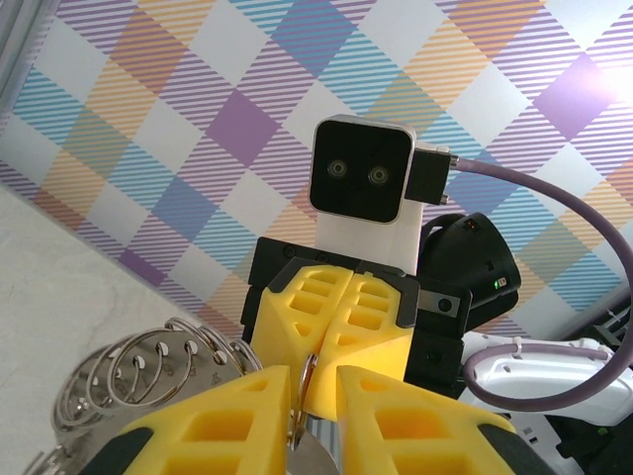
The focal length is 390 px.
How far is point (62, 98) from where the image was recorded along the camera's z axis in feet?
2.004

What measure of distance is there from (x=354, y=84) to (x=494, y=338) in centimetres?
40.9

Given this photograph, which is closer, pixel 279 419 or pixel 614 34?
pixel 279 419

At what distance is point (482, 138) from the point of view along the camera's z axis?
23.29 inches

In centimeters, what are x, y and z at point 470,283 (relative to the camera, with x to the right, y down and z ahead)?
(9.7, 2.7, 23.6)

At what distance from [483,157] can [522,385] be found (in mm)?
402

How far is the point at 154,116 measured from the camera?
0.613 meters

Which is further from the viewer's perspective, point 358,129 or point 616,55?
point 616,55

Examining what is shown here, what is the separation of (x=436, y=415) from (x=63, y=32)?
28.43 inches

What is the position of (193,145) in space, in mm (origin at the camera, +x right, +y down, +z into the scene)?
(-190, -150, 627)

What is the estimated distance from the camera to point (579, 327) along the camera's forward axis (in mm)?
715

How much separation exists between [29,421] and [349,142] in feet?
1.480

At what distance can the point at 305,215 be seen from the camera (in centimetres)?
66.1

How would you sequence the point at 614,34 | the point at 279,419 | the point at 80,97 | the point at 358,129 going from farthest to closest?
the point at 80,97, the point at 614,34, the point at 358,129, the point at 279,419

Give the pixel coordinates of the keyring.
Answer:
[149,367]

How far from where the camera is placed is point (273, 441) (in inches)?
2.43

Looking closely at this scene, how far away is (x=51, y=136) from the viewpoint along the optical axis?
25.06 inches

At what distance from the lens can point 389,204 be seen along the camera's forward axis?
16.8cm
